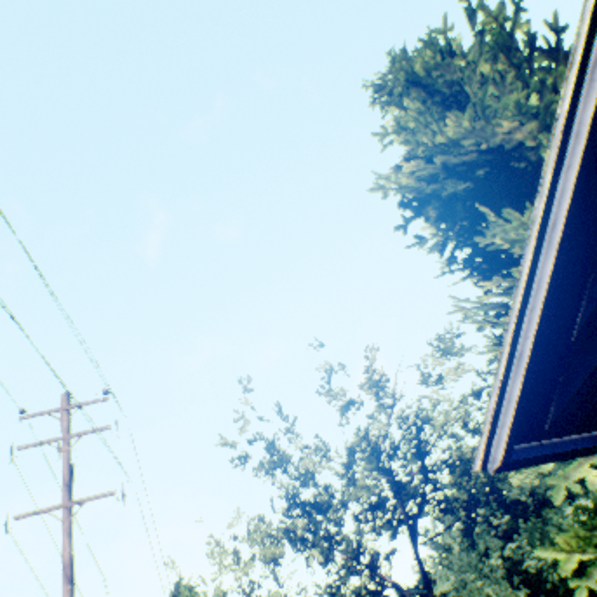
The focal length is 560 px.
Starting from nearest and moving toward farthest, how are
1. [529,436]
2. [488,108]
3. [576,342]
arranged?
[576,342] → [529,436] → [488,108]

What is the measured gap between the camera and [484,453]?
475 cm

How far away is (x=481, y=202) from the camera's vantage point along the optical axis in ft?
45.7

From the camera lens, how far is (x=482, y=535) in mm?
47483

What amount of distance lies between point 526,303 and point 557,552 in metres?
7.74

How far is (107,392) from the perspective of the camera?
43.0 ft

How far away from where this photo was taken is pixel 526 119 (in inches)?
493

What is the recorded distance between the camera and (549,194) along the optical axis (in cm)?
398

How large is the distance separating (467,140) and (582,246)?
978cm

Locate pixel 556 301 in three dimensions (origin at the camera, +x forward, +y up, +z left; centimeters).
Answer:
(438, -4, -198)

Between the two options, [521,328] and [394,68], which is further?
[394,68]

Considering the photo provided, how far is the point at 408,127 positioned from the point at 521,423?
13.1m

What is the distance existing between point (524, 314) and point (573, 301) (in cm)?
45

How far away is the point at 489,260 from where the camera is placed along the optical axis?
1428 cm

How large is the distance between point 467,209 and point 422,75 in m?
4.62

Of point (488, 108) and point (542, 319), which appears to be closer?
point (542, 319)

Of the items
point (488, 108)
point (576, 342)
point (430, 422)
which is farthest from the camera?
point (430, 422)

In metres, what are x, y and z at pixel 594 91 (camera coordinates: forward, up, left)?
(3.69, 1.29, -1.86)

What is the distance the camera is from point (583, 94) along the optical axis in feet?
12.3

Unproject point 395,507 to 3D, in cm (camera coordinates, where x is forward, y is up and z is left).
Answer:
(2893, -1109, -511)

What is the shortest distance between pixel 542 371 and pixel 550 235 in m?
1.20

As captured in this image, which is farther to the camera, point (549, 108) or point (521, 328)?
point (549, 108)

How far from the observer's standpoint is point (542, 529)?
39.6 m
